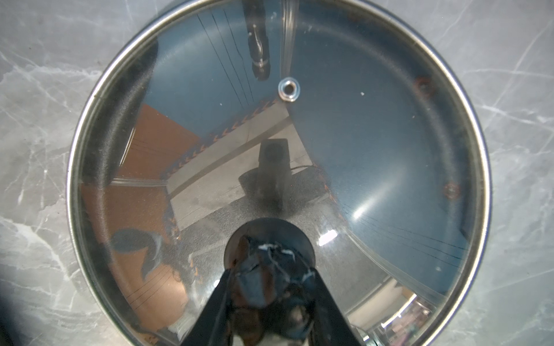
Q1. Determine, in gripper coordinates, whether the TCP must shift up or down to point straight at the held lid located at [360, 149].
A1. Shift up.

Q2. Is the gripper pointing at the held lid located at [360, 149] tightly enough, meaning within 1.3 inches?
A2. Nope

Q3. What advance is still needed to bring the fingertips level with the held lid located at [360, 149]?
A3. 2.0 inches or so.

